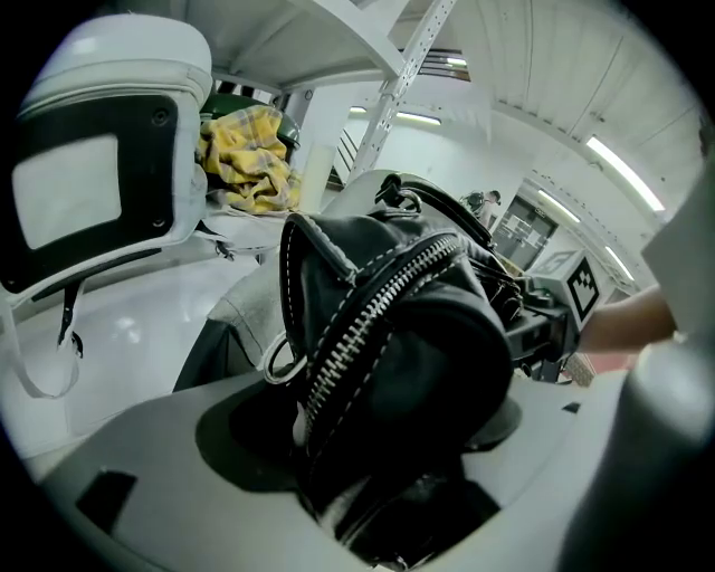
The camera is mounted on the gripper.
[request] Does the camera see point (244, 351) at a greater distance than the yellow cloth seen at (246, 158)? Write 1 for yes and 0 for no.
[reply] 0
